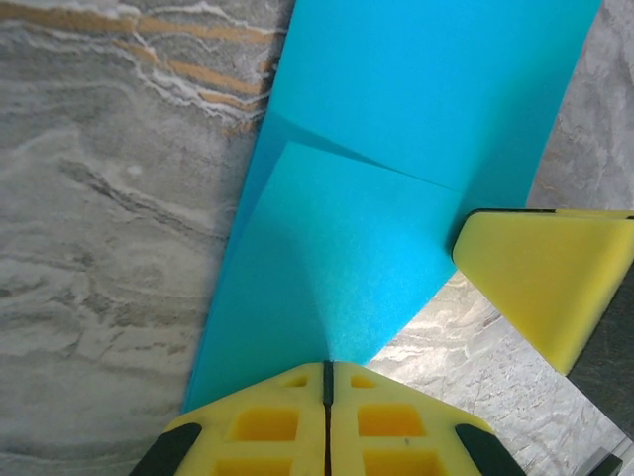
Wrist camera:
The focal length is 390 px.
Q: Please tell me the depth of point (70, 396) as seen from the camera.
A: 6.1 cm
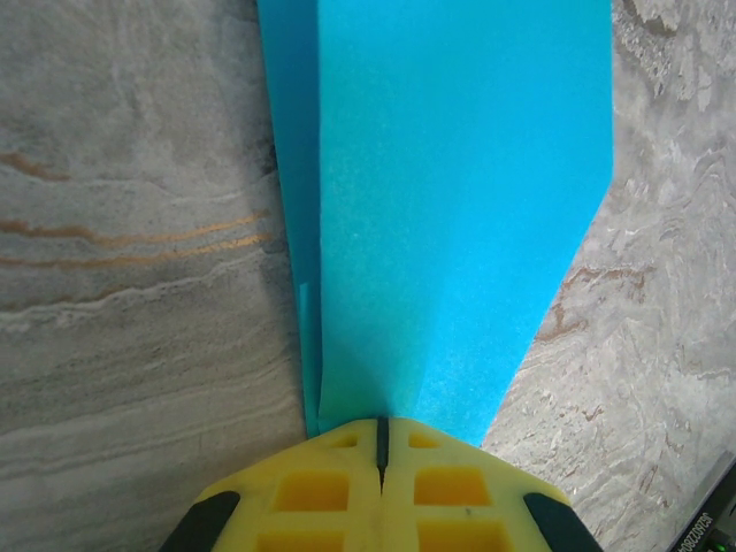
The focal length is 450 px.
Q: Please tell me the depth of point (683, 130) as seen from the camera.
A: 15.3 cm
